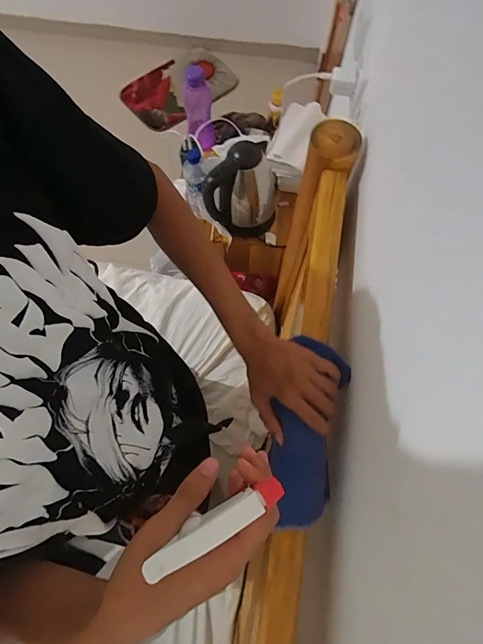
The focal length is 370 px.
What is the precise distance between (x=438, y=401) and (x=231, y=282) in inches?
12.05

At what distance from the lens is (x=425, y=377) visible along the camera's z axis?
1.577 ft

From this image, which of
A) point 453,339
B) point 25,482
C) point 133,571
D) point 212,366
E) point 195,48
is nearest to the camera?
point 133,571

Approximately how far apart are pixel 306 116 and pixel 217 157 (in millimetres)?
283

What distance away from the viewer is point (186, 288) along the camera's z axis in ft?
3.447

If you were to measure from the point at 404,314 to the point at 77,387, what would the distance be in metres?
0.391

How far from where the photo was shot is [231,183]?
0.918 m

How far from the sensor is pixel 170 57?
2171 mm

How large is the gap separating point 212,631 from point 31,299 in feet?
2.768

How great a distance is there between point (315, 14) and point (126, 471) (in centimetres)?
146.7

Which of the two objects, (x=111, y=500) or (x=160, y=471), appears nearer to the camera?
(x=111, y=500)

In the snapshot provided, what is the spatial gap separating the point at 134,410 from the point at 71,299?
0.153 m

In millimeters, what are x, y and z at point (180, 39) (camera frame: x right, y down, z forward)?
(-348, -1608, 2100)

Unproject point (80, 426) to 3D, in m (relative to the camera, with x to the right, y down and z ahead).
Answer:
(-0.142, 0.092, 0.327)

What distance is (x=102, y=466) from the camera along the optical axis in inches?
13.34

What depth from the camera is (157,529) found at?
233 millimetres

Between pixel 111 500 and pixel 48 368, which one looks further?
pixel 111 500

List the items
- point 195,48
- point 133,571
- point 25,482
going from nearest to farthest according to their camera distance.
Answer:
point 133,571
point 25,482
point 195,48

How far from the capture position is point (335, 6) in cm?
106.3

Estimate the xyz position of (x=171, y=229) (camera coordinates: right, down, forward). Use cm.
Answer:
(-8.5, -11.2, 45.0)

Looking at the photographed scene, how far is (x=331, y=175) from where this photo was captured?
0.544 m

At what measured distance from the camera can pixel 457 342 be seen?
1.482ft

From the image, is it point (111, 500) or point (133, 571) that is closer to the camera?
point (133, 571)
